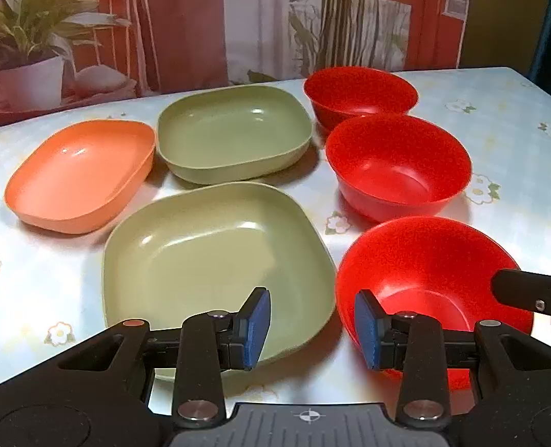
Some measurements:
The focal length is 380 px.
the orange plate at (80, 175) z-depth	357 mm
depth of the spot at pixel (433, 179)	310 mm
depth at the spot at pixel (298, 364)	220 mm
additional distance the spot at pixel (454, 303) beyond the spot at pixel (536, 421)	190 mm
